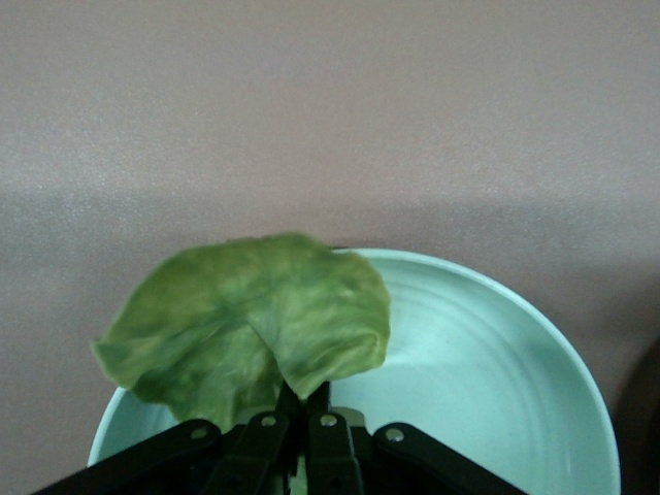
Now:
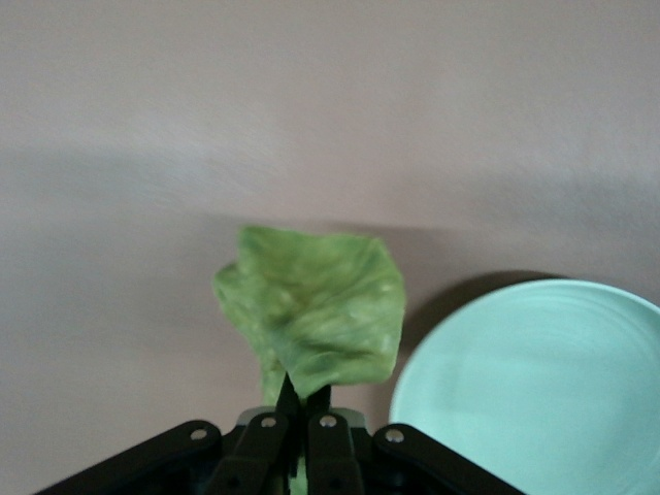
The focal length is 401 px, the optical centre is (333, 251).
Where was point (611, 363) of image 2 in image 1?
[471, 393]
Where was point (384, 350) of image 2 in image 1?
moved
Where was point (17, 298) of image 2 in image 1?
out of view
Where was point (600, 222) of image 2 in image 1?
[434, 178]
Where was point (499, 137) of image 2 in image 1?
[272, 53]
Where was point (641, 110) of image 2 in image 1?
[469, 15]
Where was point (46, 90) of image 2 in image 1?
out of view
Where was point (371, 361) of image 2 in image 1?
moved
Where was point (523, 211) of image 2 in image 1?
[320, 166]
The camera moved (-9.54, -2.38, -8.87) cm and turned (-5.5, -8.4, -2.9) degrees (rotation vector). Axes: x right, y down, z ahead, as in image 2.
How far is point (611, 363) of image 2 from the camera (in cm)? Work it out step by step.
Same point in image 1: (471, 393)
Lens distortion: small
With the camera's turn undone = (471, 393) rotated by (5.5, 8.4, 2.9) degrees = (528, 367)
Parallax in x = 528 - 611 = -83 px
Pixels from centre = 528 - 333 = 195 px
Depth = (focal length × move right - pixels from centre × move ahead) / parallax = (401 × (-9.54) - 195 × (-8.87)) / (-83) = (-3825.54 - (-1729.65)) / (-83) = -2095.89 / (-83) = 25.3 cm
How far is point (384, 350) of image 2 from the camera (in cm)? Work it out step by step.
Same point in image 1: it moved, so can't triangulate
Estimated depth ≈ 15.2 cm
